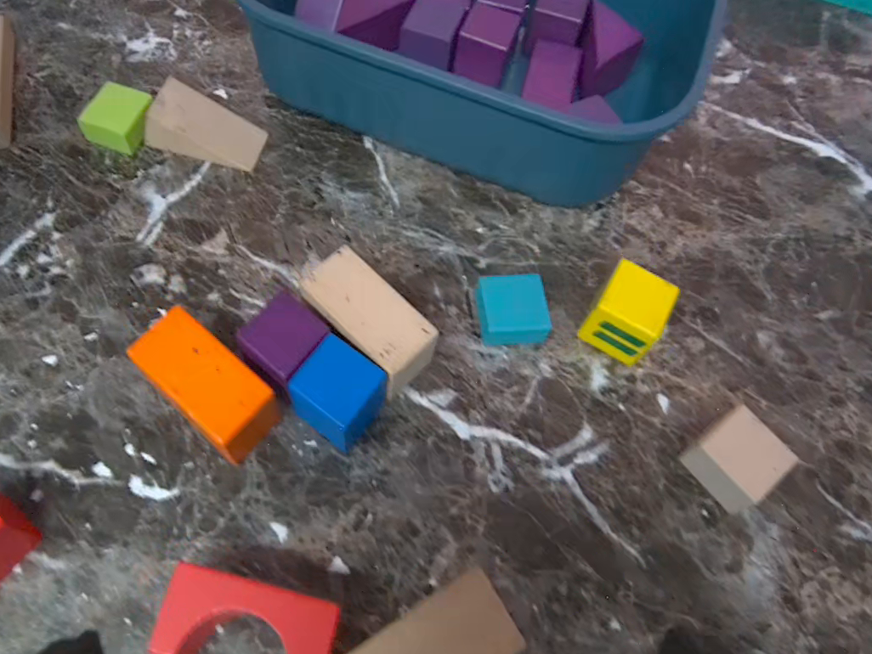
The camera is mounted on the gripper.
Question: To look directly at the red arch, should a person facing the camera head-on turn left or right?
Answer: Right

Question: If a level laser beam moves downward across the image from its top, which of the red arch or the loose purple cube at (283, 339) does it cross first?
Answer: The loose purple cube

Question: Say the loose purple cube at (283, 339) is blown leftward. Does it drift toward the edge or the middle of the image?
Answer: The edge

